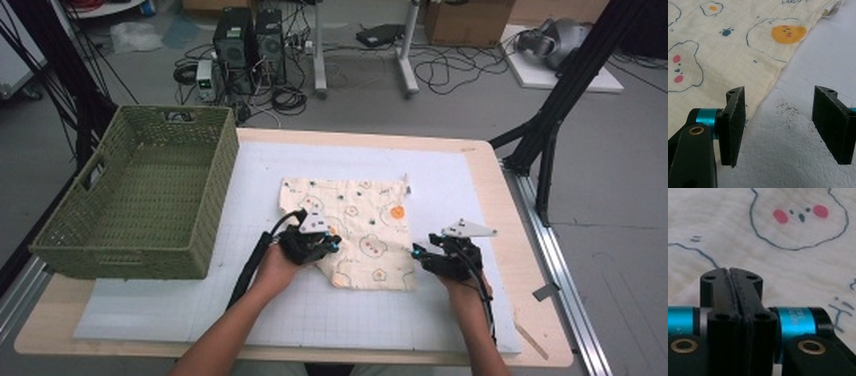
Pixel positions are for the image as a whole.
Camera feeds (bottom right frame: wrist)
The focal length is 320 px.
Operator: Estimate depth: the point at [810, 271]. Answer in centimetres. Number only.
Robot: 15.2
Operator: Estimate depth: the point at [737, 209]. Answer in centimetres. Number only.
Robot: 17.0
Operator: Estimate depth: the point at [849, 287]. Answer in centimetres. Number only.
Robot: 15.0
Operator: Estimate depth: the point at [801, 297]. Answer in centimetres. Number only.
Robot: 14.3
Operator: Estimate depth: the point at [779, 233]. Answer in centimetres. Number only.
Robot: 16.3
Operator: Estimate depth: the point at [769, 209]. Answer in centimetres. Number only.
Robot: 17.3
